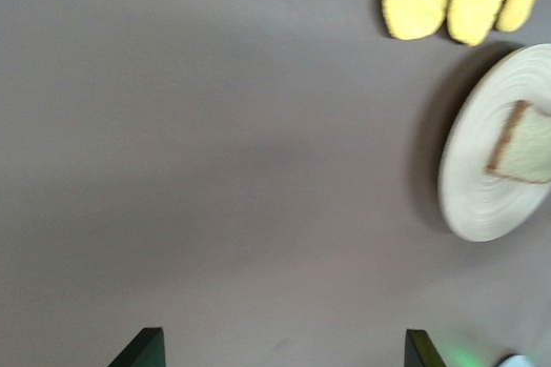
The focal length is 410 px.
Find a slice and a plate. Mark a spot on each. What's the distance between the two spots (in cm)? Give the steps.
Slice: pixel (530, 155), depth ≈ 62.9 cm
Plate: pixel (483, 205), depth ≈ 64.1 cm
Gap across the image ≈ 10.4 cm
Depth gap = 64.1 - 62.9 = 1.2 cm
Straight-line distance = √(gap across the image² + depth gap²) = √(10.4² + 1.2²) = 10.5 cm
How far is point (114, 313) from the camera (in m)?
0.411
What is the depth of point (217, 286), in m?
0.465
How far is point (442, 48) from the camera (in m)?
0.501
